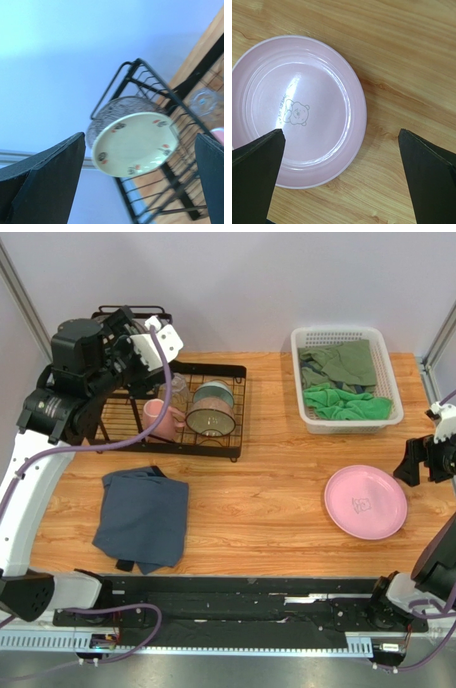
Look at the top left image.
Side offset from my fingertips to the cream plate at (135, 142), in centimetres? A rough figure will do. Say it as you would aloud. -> one centimetre to the left
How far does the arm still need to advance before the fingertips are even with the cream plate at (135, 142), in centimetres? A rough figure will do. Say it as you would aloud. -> eleven centimetres
